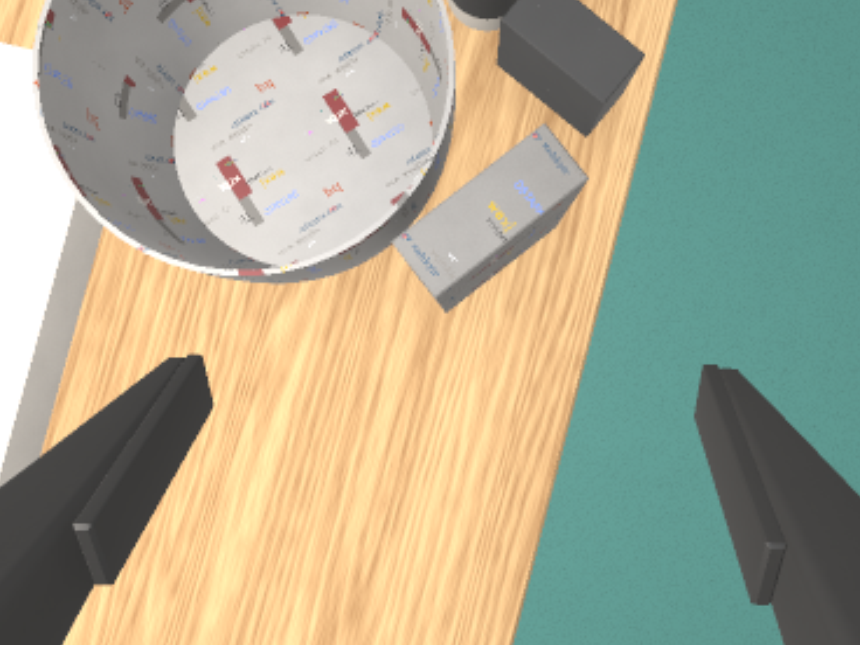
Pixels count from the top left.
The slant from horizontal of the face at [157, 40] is 80 deg.
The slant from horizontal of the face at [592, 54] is 0 deg.
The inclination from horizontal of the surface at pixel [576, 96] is 89 deg.
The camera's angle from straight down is 4 deg.
